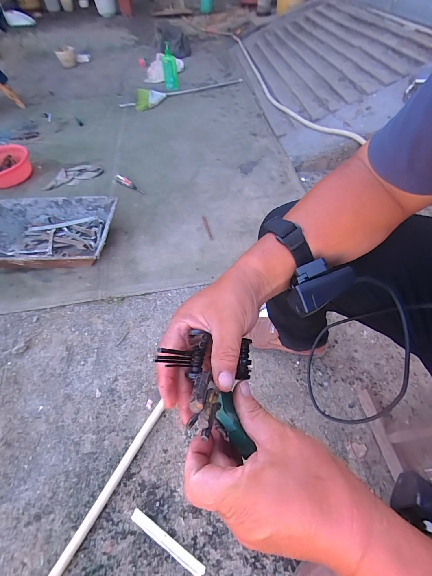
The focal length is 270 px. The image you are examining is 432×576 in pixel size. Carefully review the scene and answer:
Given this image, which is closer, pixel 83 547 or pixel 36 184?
pixel 83 547

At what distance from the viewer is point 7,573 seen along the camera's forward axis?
0.52 meters

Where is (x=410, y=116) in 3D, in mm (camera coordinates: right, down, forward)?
(175, -155, 246)

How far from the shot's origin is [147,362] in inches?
29.95

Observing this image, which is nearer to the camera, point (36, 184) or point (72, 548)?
point (72, 548)

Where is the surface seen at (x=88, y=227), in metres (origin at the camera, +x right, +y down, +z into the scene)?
(-0.470, -0.224, 1.003)

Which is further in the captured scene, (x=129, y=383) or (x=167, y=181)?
(x=167, y=181)

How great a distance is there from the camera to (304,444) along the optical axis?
203mm

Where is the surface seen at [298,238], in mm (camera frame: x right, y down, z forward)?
(88, -53, 289)

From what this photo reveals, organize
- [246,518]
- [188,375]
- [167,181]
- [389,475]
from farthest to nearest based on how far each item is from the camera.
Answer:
[167,181]
[389,475]
[188,375]
[246,518]

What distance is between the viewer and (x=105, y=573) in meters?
0.52

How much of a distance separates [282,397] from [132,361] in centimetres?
41.9

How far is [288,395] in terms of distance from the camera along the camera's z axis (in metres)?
0.71

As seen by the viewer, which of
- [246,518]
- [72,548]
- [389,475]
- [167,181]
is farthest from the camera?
[167,181]

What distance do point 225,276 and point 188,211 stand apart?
881 mm

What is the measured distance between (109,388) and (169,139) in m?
1.24

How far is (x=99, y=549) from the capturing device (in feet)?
1.78

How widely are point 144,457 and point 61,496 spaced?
181mm

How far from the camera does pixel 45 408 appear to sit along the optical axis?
0.69 m

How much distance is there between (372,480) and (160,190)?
117.1 centimetres

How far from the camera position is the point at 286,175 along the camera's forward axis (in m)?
1.23

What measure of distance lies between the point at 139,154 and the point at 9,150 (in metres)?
0.54

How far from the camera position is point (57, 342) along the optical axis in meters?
0.80
